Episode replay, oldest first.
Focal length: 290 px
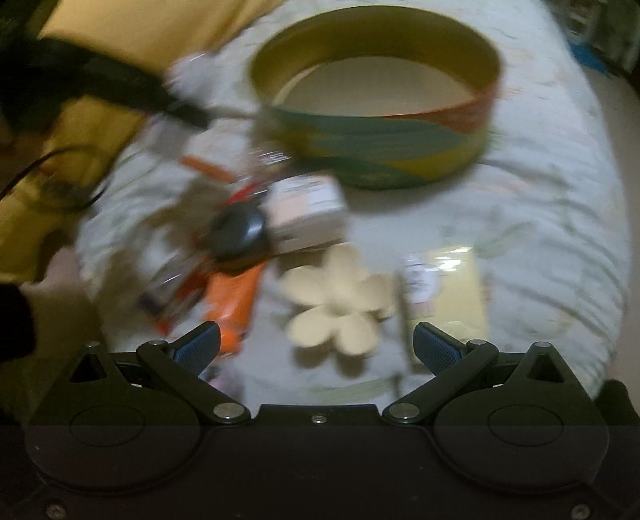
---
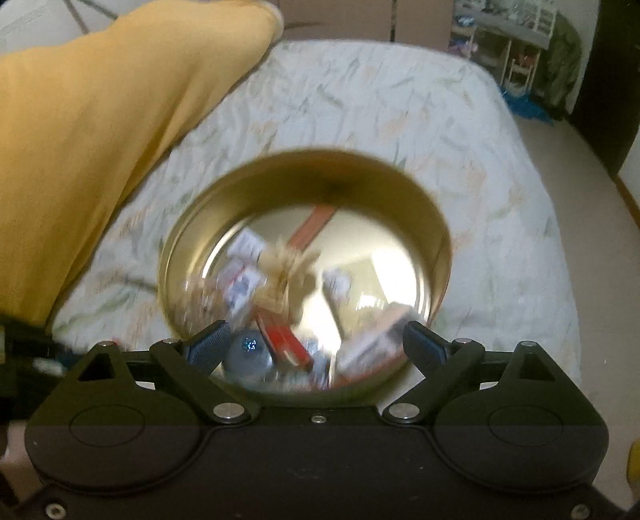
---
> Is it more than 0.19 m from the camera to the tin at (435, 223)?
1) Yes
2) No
1
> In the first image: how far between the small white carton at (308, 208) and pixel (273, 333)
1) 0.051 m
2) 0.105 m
2
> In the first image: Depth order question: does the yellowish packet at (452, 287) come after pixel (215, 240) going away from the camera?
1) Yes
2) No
2
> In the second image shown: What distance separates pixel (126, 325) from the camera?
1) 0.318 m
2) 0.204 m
1
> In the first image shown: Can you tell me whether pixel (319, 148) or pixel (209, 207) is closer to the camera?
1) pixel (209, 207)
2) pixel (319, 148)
2
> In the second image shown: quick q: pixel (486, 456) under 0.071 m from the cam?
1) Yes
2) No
1
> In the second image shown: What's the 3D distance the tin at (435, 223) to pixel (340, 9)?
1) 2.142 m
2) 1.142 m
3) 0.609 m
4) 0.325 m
1
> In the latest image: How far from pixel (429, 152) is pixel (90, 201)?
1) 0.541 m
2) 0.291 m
1
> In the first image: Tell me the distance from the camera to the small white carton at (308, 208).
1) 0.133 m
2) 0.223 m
2
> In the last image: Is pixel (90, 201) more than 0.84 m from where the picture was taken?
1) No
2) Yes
1
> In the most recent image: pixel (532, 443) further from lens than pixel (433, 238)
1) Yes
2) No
2
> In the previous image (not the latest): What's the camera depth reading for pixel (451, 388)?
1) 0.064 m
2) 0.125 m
1
